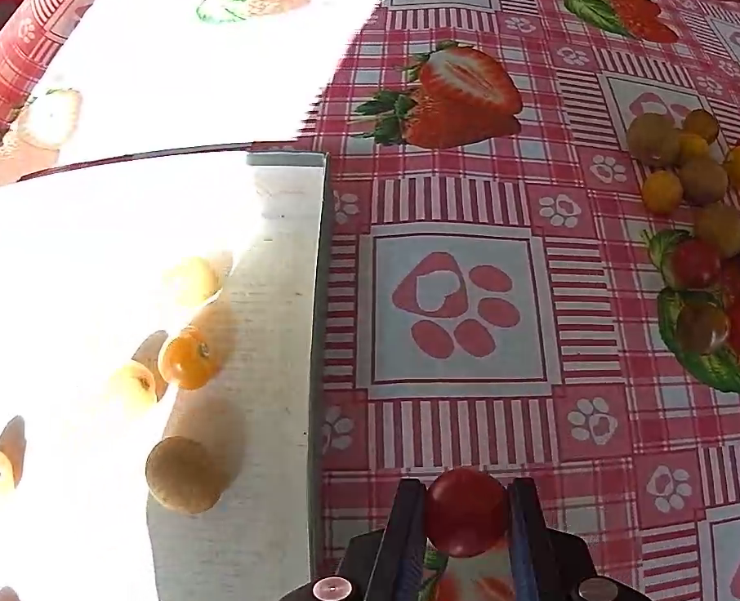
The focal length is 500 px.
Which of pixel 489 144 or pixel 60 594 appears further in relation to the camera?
pixel 489 144

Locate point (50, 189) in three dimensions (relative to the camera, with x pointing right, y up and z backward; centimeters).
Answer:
(-14.5, 5.3, -19.0)

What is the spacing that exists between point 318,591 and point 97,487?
0.433ft

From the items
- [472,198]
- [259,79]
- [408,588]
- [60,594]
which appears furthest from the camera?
[259,79]

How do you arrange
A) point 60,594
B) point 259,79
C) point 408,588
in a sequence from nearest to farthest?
point 408,588, point 60,594, point 259,79

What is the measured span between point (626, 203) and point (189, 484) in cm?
21.2

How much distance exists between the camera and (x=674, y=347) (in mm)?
176

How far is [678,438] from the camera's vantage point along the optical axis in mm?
160

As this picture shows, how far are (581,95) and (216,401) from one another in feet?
0.77

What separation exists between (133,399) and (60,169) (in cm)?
16.2

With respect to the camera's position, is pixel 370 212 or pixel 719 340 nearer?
pixel 719 340

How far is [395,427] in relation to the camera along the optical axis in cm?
16.9

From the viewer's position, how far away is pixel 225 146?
23.3 centimetres

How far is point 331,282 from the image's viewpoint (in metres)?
0.20

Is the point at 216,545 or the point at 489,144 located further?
the point at 489,144

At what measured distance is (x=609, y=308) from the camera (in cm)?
18.5

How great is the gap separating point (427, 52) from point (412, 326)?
0.543 feet

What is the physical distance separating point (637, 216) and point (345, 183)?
132 millimetres

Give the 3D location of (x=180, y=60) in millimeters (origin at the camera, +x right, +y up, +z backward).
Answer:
(-121, 148, -271)

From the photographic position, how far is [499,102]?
23.8 centimetres

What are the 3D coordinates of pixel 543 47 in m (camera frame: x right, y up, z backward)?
(0.095, 0.154, -0.261)

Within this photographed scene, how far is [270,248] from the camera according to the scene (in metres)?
0.20

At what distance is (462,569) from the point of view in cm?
14.7
